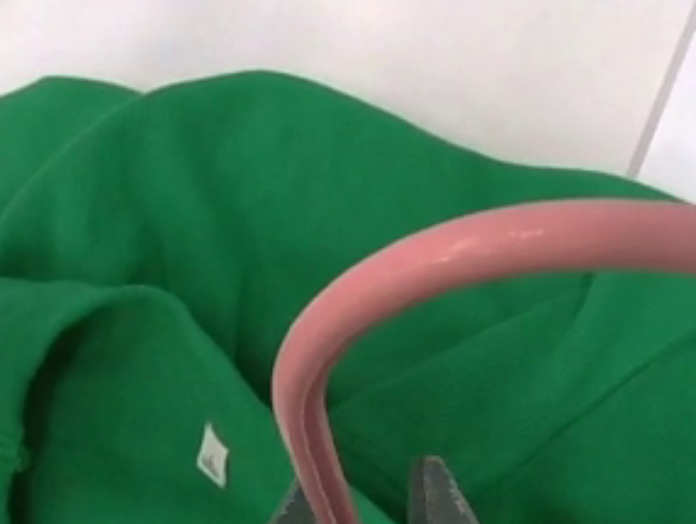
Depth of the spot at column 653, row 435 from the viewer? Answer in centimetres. 24.4 centimetres
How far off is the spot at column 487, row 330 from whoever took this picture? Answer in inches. 10.6 inches
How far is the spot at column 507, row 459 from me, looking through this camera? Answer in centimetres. 25.2 centimetres
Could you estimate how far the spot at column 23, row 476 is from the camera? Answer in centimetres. 27.6 centimetres
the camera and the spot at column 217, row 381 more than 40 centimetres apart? no
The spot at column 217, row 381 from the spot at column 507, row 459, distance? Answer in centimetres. 8.0 centimetres
